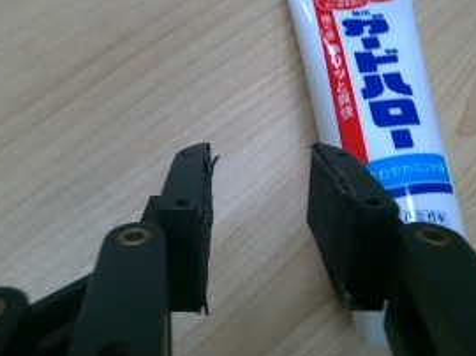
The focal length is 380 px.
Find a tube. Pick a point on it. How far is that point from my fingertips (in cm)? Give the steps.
Where the fingertips would meet: pixel (254, 178), depth ≈ 11.4 cm
Tube: pixel (378, 108), depth ≈ 13.6 cm
Forward = object depth - fingertip depth = 13.6 - 11.4 = 2.2 cm
Right of the fingertips ≈ 4.6 cm
Down from the fingertips ≈ -2.4 cm
Straight-line distance = √(forward² + right² + down²) = √(2.2² + 4.6² + (-2.4)²) = 5.6 cm
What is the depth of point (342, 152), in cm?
9.6
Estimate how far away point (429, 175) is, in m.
0.124
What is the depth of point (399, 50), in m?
0.153
